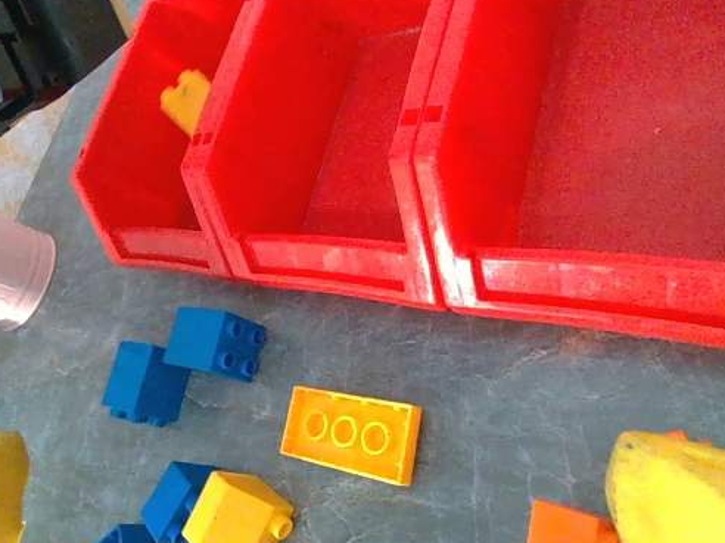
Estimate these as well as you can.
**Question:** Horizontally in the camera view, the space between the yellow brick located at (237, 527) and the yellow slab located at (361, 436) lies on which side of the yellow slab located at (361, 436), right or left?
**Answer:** Left.

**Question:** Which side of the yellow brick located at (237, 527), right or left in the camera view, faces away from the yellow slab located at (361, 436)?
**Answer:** Left.

